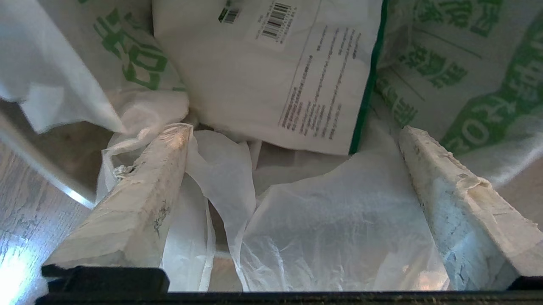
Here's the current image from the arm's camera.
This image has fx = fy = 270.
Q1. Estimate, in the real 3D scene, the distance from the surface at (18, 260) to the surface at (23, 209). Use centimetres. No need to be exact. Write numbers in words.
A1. sixteen centimetres

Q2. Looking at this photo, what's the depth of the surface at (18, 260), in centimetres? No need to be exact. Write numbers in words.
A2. fifty-eight centimetres

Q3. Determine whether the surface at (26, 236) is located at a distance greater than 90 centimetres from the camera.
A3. no

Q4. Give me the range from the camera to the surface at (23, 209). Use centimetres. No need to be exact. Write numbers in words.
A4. fifty-one centimetres

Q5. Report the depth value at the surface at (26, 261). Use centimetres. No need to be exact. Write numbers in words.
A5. fifty-eight centimetres

